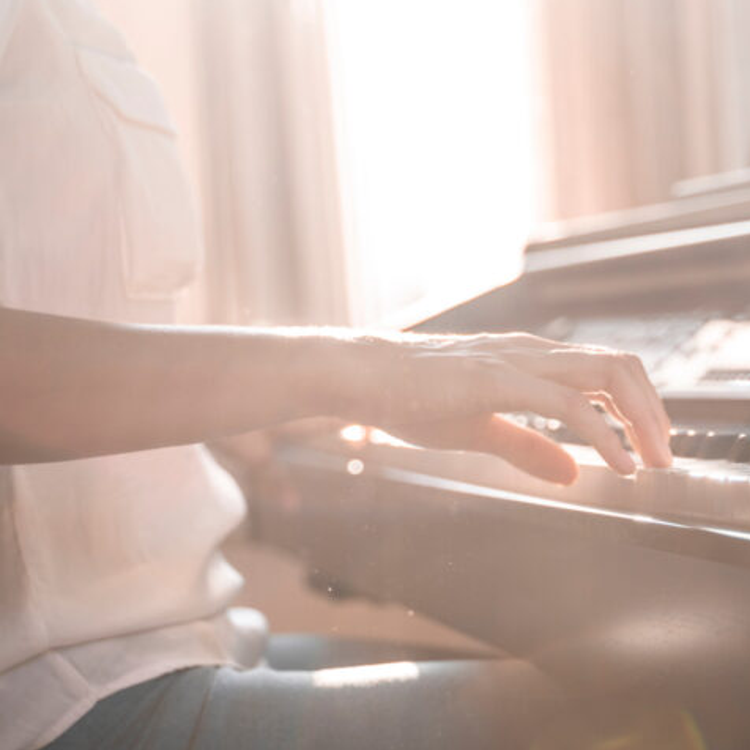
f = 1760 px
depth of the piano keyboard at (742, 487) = 76.6 cm
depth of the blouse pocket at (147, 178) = 90.0 cm
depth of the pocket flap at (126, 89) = 89.5 cm
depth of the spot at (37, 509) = 81.6 cm
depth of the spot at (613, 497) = 84.8 cm
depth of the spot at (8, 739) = 75.5 cm
